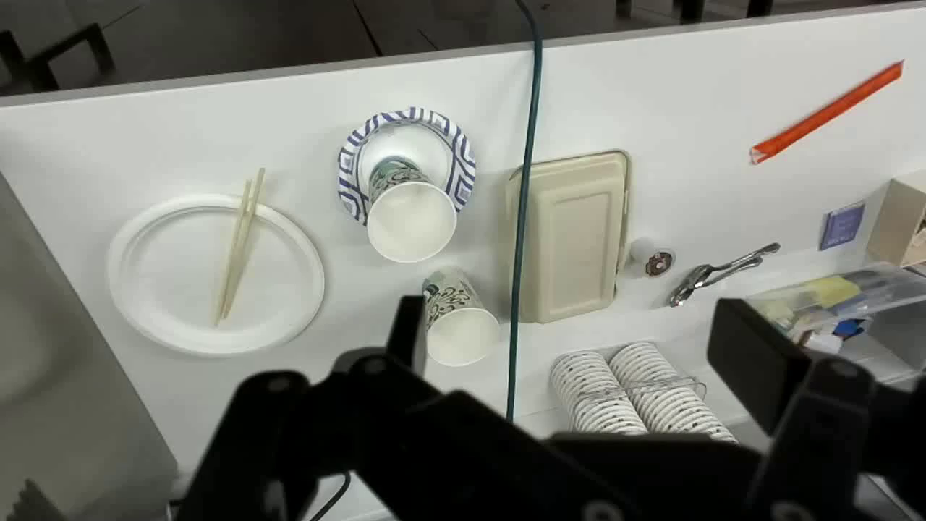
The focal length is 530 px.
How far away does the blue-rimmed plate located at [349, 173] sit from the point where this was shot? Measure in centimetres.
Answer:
56.4 cm
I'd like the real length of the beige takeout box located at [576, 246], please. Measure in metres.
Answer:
0.204 m
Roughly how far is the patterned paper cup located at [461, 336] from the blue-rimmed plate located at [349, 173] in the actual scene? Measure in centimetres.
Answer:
22.5 cm
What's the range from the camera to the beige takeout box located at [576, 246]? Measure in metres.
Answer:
0.635 m
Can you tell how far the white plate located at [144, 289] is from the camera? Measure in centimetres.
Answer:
60.4 cm
